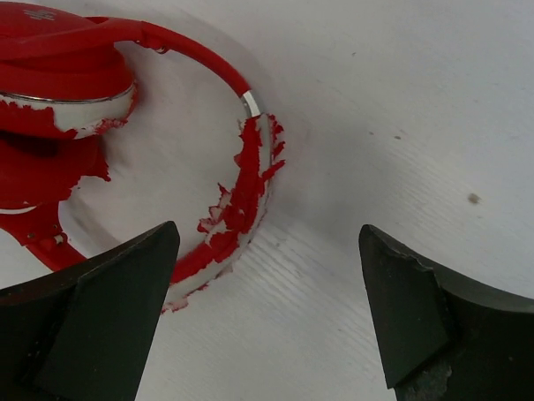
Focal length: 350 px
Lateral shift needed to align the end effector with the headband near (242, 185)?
Left 16mm.
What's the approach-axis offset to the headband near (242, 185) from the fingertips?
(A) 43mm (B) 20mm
(A) 43mm
